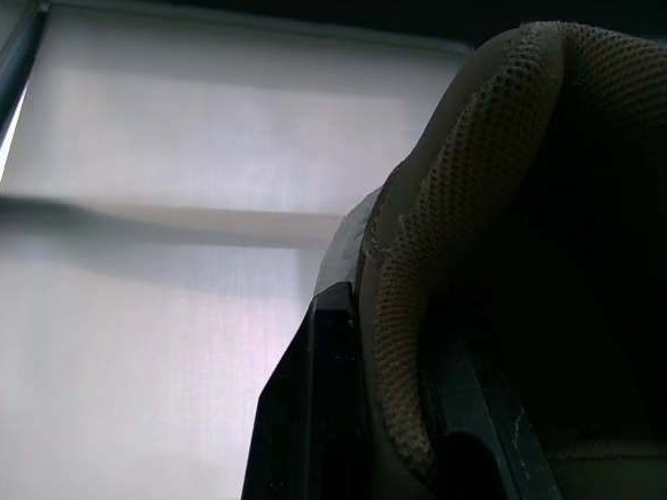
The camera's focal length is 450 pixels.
Camera-to-surface at x=404, y=321 range?
A) 0.249 m
B) 0.128 m
C) 0.066 m
Answer: C
For this image, determine the depth of the surface at x=448, y=159.
A) 0.062 m
B) 0.031 m
Answer: A
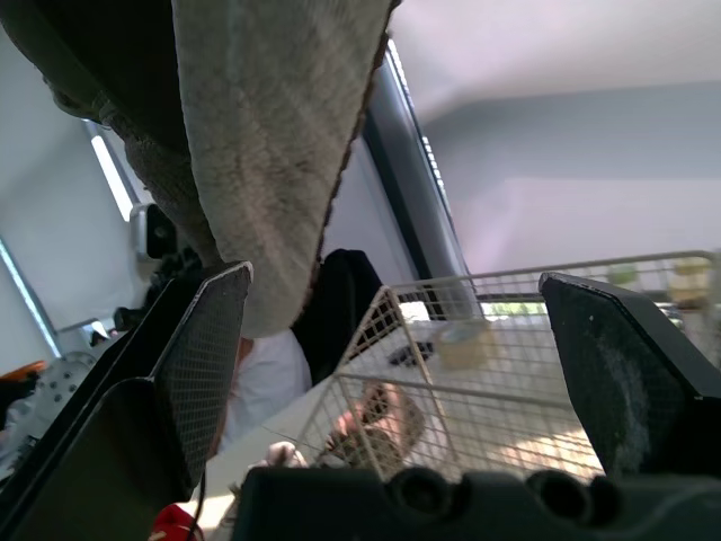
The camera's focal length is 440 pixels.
Camera-to-surface at x=139, y=505 range?
A) 0.064 m
B) 0.040 m
Answer: A
For this image, determine the depth of the surface at x=163, y=476.
A) 0.015 m
B) 0.007 m
C) 0.033 m
D) 0.069 m
Answer: D
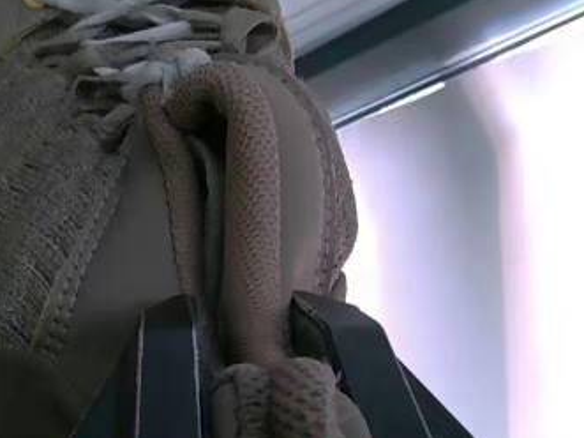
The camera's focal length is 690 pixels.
Camera-to-surface at x=426, y=428 range?
A) 0.069 m
B) 0.124 m
C) 0.021 m
D) 0.038 m
Answer: A
For this image, determine the depth of the surface at x=37, y=20.
A) 0.083 m
B) 0.044 m
C) 0.024 m
D) 0.156 m
Answer: D
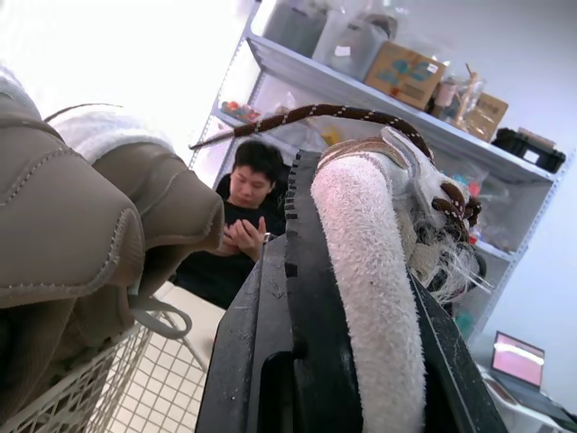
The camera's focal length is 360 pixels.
Camera-to-surface at x=208, y=395 range?
A) 0.057 m
B) 0.081 m
Answer: A
For this image, determine the depth of the surface at x=153, y=206.
A) 0.174 m
B) 0.086 m
Answer: A
